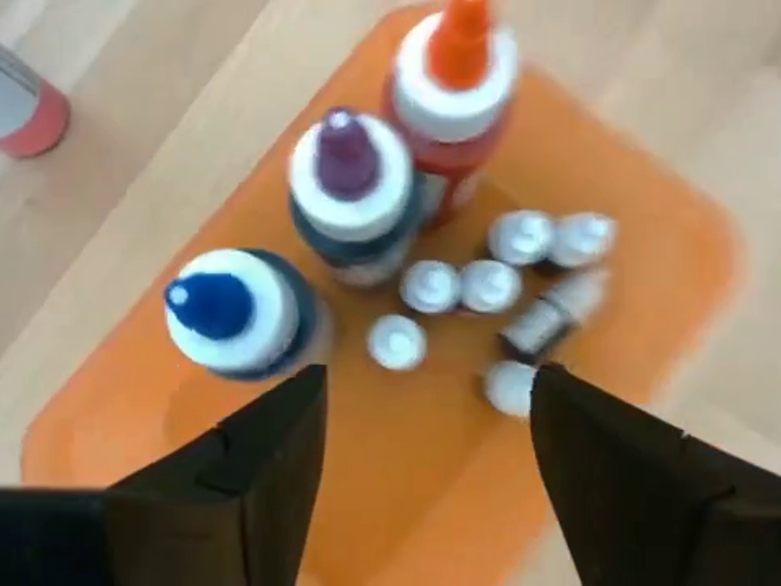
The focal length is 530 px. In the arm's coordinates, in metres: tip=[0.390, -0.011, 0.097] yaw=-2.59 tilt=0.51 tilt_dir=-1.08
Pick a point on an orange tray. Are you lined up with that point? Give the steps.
Orange tray: at (654, 259)
Where the gripper would land: (383, 387)
Offset right in the image ≈ 0.111 m
Offset up in the image ≈ 0.051 m
Image right, in the arm's axes = (cos(yaw), sin(yaw)) = (cos(-2.59), sin(-2.59)) = (-0.852, -0.524)
Image up, in the arm's axes = (-sin(yaw), cos(yaw)) = (0.524, -0.852)
Move = offset right × image right + offset up × image up = 0.111 × (-0.852, -0.524) + 0.051 × (0.524, -0.852) = (-0.068, -0.102) m
New position = tip + move = (0.390, -0.011) + (-0.068, -0.102) = (0.322, -0.113) m
Length of the move = √((-0.068)² + (-0.102)²) = 0.123 m
Lined up (within 0.02 m)? 0.123 ≥ 0.02, so no
